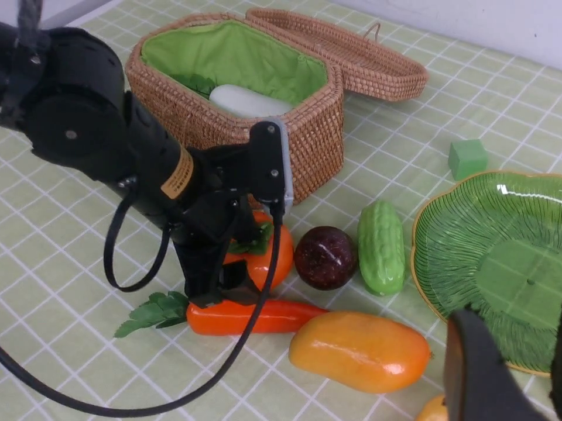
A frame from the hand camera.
Question: How far is the spot at pixel (456, 100) from where the picture was taken in inches? Tell me briefly.
Answer: Somewhere near 29.8 inches.

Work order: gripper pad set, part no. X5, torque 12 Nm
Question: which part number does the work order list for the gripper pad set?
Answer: X5

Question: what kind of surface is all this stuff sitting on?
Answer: pale green cloth with a white grid

Question: Estimate the camera's range to the spot at pixel (329, 305). [inches] Tell me briefly.
Answer: Around 21.1 inches.

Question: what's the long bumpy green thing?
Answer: a cucumber, looks like a toy one

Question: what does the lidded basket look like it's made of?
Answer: woven wicker

